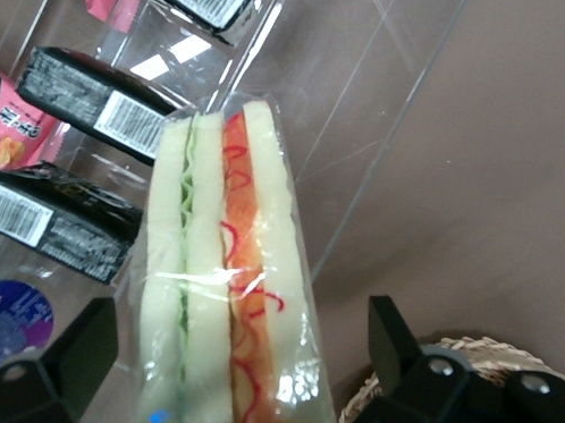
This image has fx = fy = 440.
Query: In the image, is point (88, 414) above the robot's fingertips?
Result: no
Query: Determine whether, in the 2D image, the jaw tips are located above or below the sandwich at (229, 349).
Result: above
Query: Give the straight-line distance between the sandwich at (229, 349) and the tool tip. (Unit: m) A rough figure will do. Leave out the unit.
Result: 0.03
